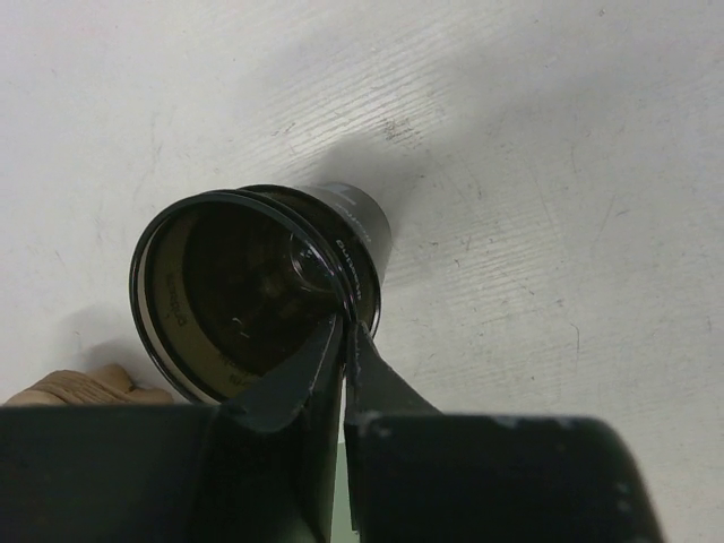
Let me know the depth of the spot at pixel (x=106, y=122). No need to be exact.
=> 274 millimetres from the camera.
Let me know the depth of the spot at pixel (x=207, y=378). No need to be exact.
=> 179 millimetres from the camera.
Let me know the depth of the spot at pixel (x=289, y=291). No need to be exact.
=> 223 millimetres from the camera.
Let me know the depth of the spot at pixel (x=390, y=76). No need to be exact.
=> 232 millimetres from the camera.
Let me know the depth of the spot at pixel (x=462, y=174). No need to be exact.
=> 243 millimetres from the camera.
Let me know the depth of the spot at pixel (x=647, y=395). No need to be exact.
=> 267 millimetres from the camera.
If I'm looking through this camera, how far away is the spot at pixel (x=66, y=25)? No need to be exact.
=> Somewhere near 257 millimetres.
